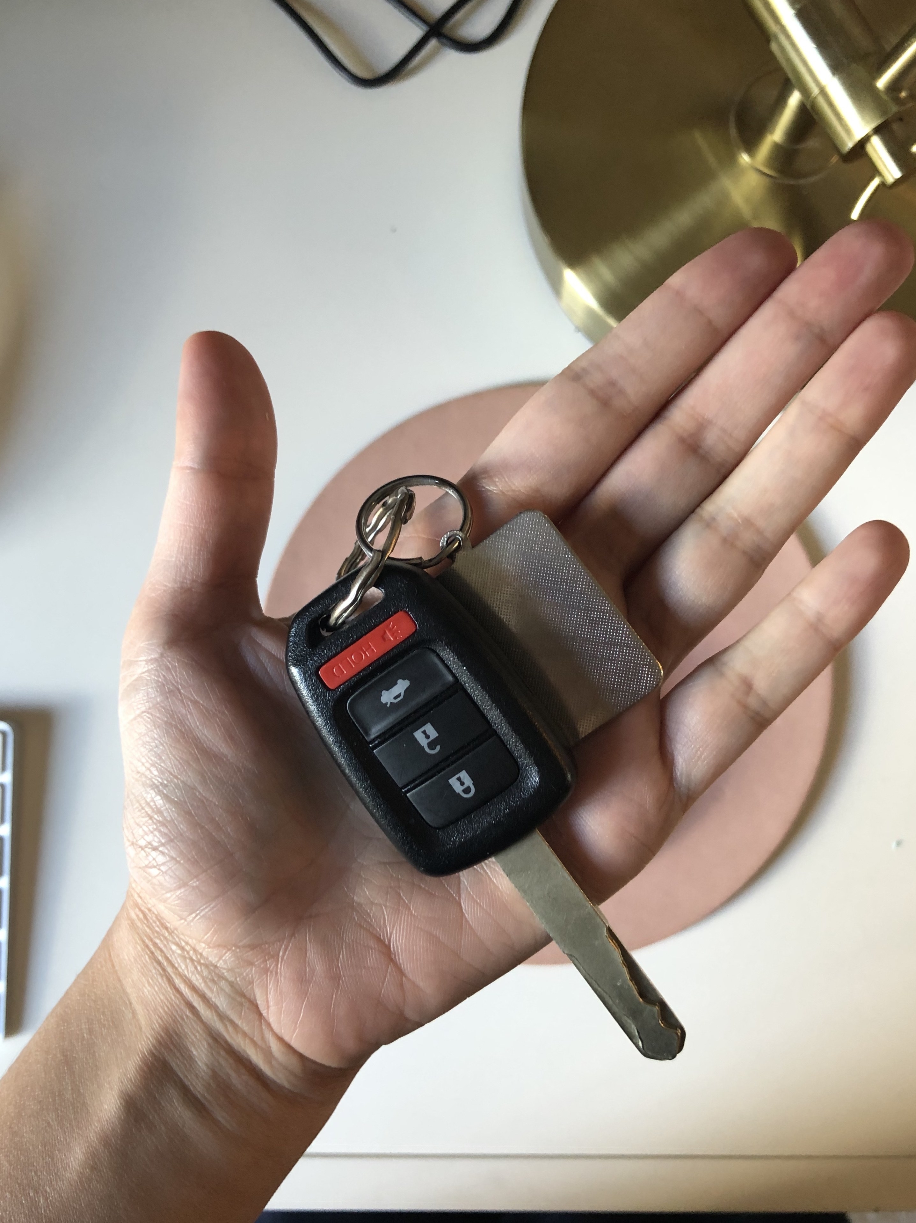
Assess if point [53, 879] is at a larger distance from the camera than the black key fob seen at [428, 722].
yep

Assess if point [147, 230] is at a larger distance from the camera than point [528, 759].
yep

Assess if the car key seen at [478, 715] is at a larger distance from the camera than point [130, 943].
nope

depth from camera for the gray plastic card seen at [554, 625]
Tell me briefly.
About 26.3 centimeters.

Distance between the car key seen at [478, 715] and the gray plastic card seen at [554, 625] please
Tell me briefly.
I get 2.7 centimeters.

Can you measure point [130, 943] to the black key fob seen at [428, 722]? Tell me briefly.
About 9.2 centimeters.

